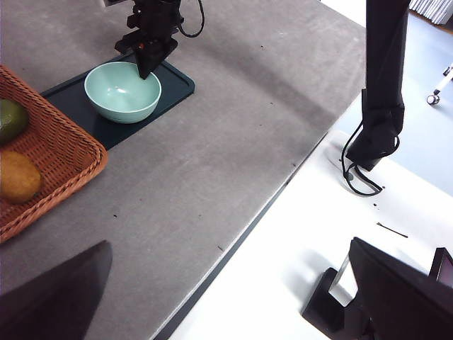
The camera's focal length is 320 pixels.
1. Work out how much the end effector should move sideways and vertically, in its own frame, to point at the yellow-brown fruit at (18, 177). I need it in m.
The in-plane displacement from the gripper axis to the yellow-brown fruit at (18, 177) amounts to 0.268 m to the left and 0.078 m down.
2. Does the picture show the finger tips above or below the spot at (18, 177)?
The finger tips appear below the spot at (18, 177) in the picture.
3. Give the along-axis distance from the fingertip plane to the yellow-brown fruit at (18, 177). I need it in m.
The approach-axis offset between the TCP and the yellow-brown fruit at (18, 177) is 0.270 m.
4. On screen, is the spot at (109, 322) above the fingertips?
No.
